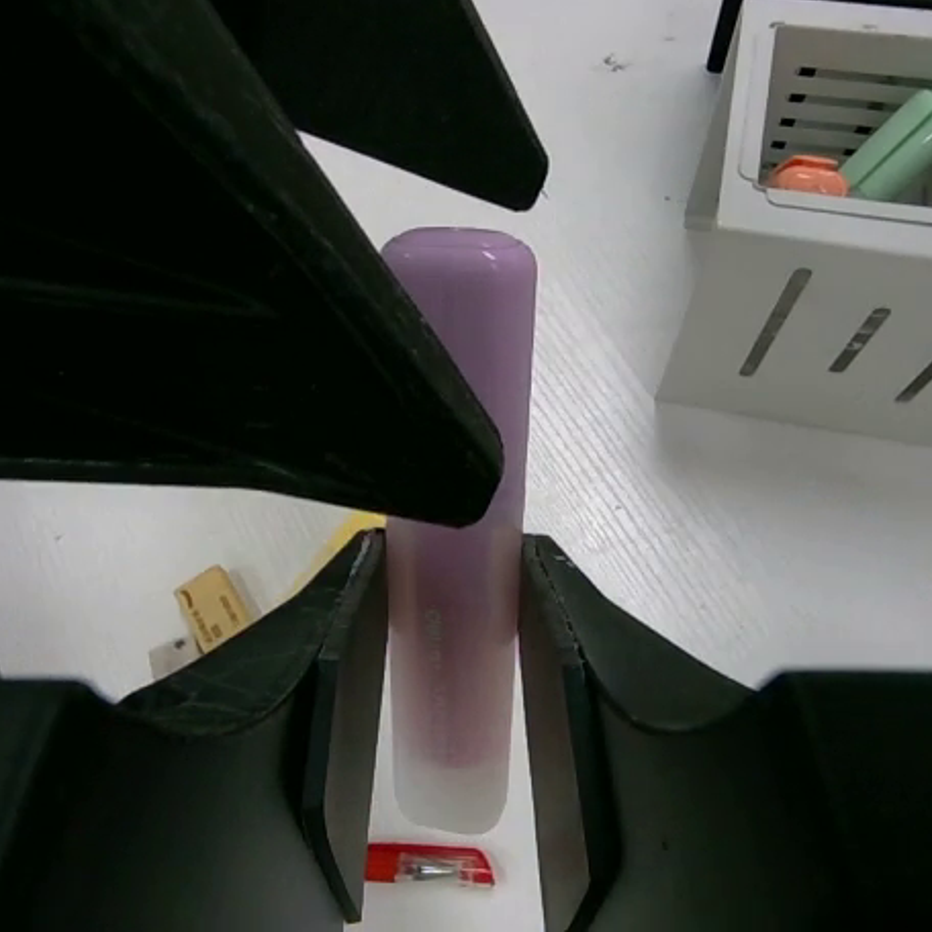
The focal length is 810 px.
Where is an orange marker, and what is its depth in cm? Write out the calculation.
Location: (806, 172)
Endpoints: (775, 169), (842, 178)
Apparent size = sqrt((842 - 775)^2 + (178 - 169)^2) = 68 px
Physical size: about 2.1 cm
Distance from the camera = focal length * physical size / apparent size = 810 * 2.1 / 68 = 25.0 cm
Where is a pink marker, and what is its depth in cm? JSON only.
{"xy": [462, 636], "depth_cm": 13.8}
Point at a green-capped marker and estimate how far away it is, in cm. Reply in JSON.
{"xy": [908, 140], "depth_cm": 28.5}
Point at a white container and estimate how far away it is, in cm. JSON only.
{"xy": [867, 342], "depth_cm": 29.0}
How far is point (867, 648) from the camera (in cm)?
31.9
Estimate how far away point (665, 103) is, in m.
0.440
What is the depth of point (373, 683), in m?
0.124
